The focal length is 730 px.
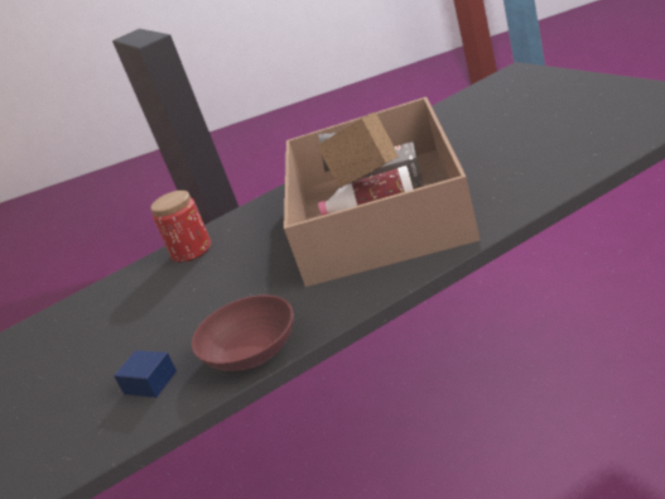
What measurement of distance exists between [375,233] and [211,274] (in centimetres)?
36.3

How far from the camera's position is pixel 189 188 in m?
2.824

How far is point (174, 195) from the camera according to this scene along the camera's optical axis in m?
1.470

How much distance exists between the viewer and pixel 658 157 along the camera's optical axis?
4.403ft

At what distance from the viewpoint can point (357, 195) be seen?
4.524 feet

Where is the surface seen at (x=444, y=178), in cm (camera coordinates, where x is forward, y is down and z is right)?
(145.9, -13.7, 21.6)

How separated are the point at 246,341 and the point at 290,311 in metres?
0.100

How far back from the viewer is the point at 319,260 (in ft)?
4.089

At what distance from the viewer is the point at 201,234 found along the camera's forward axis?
1474 mm

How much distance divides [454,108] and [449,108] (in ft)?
0.045

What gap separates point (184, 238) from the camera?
1451 millimetres

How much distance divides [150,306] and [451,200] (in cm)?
59.0

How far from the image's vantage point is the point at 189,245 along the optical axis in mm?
1461

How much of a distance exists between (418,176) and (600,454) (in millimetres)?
844

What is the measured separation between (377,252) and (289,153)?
1.219 ft

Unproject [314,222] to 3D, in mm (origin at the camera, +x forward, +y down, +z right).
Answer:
(1211, -44, -30)

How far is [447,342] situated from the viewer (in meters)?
2.286

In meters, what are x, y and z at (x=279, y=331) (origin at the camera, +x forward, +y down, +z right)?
(1.161, 0.130, -0.084)
